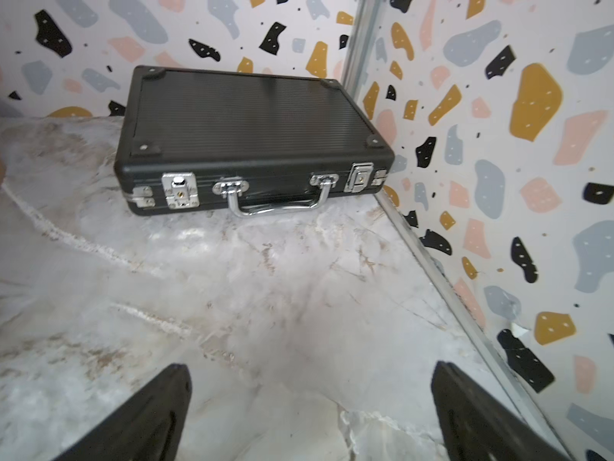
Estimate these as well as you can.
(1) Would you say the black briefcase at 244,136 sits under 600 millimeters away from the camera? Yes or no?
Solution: Yes.
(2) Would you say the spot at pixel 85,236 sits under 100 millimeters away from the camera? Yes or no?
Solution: No.
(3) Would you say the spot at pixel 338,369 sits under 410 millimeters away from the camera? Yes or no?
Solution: Yes.
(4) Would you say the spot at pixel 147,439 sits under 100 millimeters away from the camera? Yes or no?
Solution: Yes.
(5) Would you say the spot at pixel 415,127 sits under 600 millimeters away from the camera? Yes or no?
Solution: Yes.
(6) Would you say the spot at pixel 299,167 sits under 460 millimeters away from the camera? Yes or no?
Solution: Yes.
